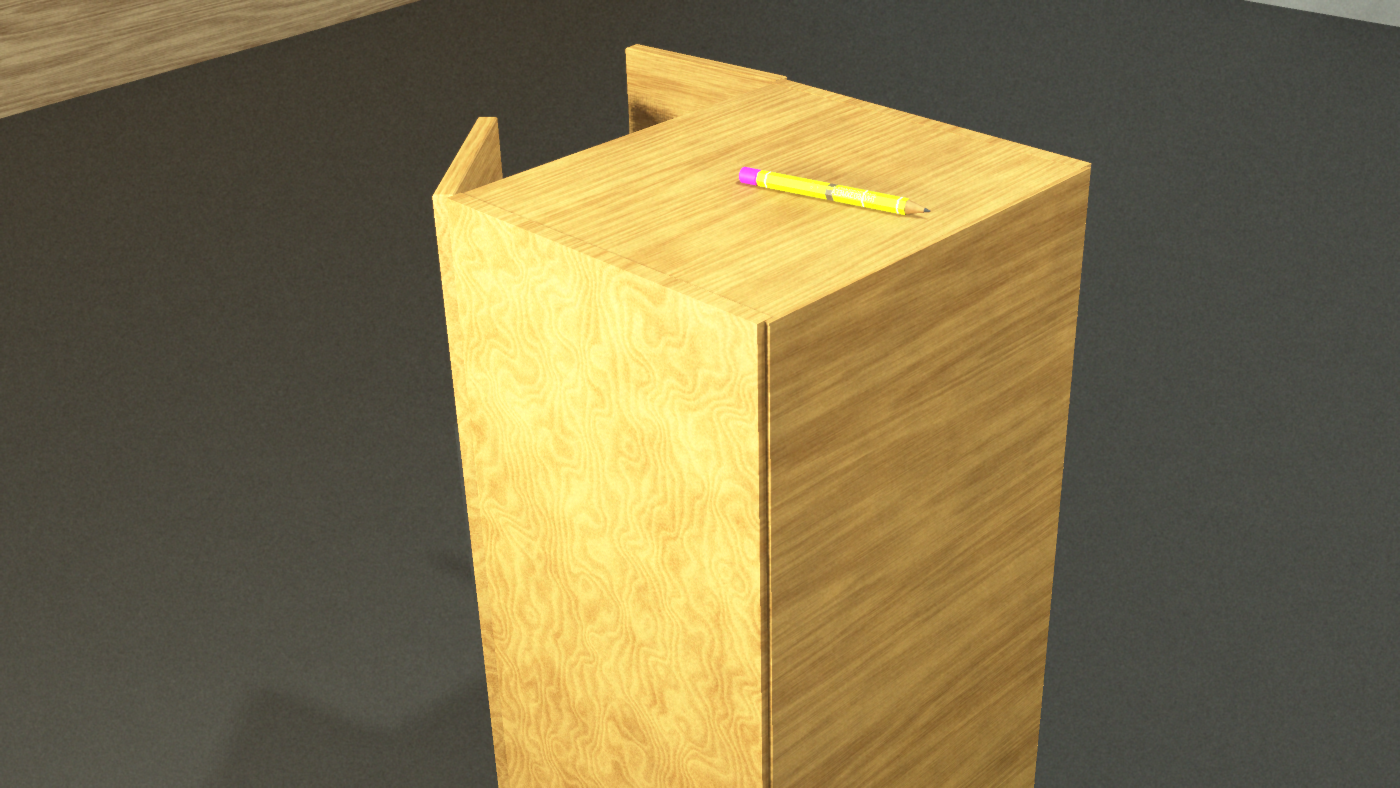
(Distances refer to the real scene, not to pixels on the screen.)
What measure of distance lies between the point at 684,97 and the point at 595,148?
205 millimetres

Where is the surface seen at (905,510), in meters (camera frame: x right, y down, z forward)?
(0.131, 0.074, 1.049)

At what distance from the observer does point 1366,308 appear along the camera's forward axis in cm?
234.3

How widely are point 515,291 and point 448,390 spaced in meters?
1.184

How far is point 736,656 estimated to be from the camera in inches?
39.76

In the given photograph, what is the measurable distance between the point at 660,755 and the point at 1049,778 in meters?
0.538

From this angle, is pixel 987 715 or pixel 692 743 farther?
pixel 987 715

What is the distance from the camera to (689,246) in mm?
980

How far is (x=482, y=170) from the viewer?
1.148 metres

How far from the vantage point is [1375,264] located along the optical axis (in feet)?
8.109

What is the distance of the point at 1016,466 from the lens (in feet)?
3.720

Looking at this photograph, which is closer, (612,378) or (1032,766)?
(612,378)

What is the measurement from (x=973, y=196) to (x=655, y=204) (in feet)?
0.656

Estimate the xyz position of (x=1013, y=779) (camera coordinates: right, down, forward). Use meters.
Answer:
(0.246, 0.303, 1.296)

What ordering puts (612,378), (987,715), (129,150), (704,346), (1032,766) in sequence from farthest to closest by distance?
(129,150)
(1032,766)
(987,715)
(612,378)
(704,346)

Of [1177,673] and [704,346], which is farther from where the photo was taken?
[1177,673]

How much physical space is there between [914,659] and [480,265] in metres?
0.393

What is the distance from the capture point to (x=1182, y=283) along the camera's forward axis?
243.1cm

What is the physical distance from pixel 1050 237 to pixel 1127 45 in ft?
8.405

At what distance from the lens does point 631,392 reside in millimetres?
989

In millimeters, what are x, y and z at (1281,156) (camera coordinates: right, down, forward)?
(1012, -413, 2873)

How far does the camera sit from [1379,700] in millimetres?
1595

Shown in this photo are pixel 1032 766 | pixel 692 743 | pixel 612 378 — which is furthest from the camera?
pixel 1032 766
